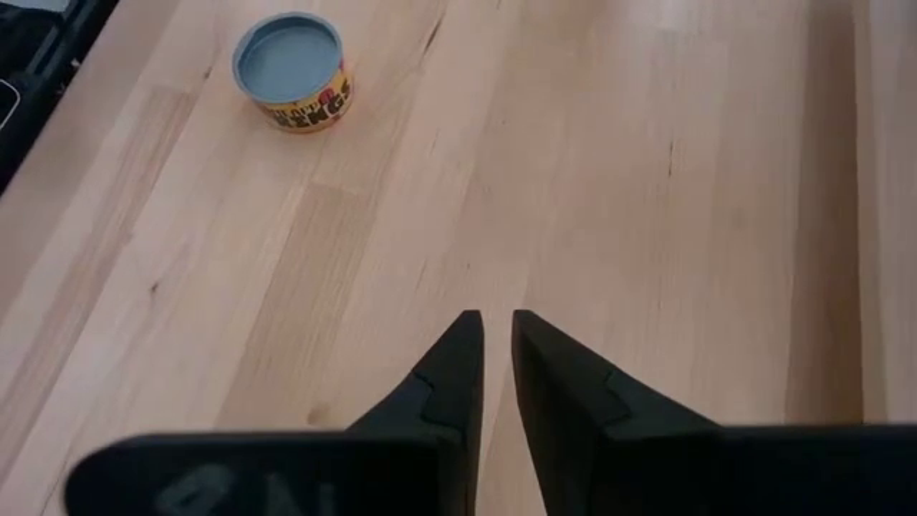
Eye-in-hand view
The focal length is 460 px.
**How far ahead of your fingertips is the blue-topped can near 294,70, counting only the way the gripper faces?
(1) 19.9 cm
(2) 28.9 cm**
1

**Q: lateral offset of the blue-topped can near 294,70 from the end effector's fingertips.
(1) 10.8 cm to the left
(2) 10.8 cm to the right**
1

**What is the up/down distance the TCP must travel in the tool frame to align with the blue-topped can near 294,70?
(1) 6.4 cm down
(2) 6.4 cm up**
2

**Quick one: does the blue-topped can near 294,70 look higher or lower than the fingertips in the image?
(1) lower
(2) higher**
2

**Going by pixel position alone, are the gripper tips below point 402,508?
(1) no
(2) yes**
1

